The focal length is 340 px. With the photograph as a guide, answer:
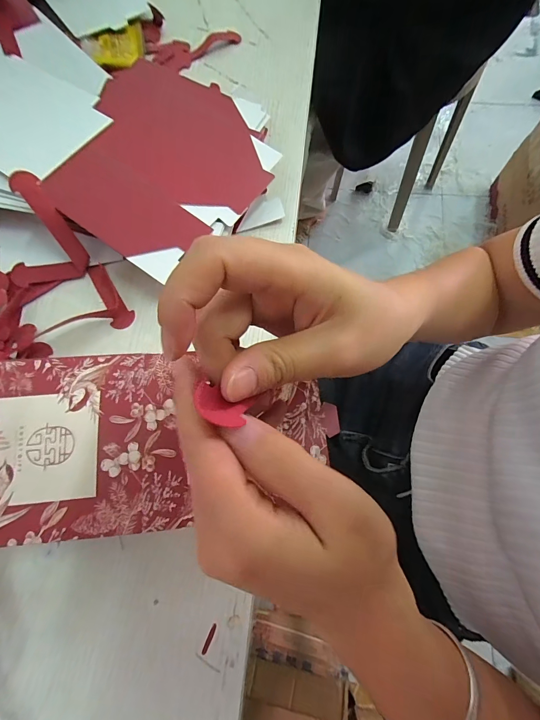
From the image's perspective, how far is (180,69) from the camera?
378 mm

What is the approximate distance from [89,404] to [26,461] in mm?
42

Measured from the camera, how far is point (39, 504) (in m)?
0.177

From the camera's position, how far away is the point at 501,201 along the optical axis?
42.23 inches

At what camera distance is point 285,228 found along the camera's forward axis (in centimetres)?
30.4

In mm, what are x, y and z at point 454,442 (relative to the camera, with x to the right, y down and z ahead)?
(152, 68, 278)

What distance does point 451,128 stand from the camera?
106.8 cm

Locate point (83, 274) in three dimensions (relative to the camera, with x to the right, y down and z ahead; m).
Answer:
(-0.165, -0.076, 0.297)

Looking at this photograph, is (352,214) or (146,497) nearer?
(146,497)

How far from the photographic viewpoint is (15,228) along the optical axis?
308 mm

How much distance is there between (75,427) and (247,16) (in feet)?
1.658

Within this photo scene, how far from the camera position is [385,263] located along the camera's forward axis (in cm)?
111.5

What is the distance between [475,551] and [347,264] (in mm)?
982

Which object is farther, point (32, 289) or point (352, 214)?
point (352, 214)

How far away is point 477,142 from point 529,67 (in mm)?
518

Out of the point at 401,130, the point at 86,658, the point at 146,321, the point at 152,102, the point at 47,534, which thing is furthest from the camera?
the point at 401,130

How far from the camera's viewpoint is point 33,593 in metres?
0.214

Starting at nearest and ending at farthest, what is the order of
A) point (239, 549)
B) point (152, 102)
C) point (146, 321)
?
point (239, 549)
point (146, 321)
point (152, 102)

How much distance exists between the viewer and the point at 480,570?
0.801ft

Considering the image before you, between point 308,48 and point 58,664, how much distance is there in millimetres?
594

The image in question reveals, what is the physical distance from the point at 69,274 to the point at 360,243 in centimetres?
102.2

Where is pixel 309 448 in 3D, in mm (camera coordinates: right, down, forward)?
(24, 53, 201)
